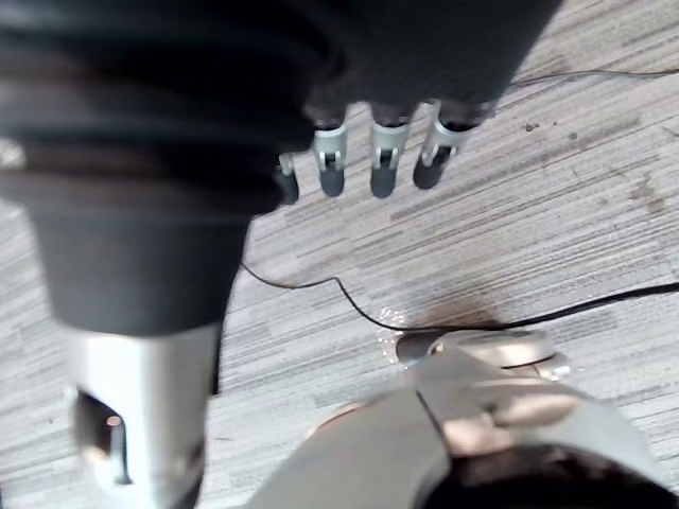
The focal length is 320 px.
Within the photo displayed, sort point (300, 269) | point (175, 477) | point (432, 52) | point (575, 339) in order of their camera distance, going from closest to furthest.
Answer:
1. point (432, 52)
2. point (175, 477)
3. point (575, 339)
4. point (300, 269)

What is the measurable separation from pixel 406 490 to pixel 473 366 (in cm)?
10.0

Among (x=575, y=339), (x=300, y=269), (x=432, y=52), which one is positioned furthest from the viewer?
(x=300, y=269)

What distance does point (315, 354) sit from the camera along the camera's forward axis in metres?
0.597

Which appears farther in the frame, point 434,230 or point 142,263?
point 434,230

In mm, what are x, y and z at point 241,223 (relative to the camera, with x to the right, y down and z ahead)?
(-17, -8, 62)

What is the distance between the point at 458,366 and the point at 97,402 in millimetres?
164

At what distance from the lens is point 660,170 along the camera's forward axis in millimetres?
466

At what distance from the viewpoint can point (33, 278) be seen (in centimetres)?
88.7

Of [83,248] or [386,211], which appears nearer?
[83,248]

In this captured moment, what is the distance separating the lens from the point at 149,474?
8.9 centimetres

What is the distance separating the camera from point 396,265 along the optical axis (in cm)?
56.9

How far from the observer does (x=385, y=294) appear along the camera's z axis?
569mm

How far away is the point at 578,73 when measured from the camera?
51.7cm

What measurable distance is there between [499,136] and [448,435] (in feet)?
1.877

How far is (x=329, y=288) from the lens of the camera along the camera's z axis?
0.603 meters

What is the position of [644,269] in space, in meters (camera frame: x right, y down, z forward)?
(0.458, 0.005, 0.459)

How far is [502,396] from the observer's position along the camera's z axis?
123mm

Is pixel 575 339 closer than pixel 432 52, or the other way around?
pixel 432 52

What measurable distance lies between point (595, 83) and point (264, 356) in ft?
2.444

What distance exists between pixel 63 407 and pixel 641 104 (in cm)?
134.1

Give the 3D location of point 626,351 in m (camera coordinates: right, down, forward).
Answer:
(0.428, 0.123, 0.455)

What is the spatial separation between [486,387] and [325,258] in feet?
1.614
